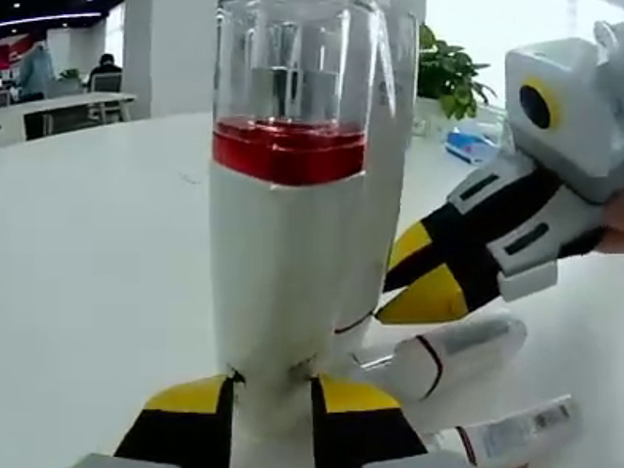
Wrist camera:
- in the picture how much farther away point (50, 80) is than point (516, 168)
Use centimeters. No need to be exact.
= 227
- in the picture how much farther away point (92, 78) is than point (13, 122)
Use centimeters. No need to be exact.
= 150
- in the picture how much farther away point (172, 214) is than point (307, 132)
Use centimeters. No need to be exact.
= 23
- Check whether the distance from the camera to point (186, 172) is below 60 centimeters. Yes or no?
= Yes.
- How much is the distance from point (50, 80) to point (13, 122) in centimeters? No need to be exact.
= 176
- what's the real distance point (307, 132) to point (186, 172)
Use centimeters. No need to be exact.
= 40
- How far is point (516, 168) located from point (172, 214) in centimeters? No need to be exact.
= 30
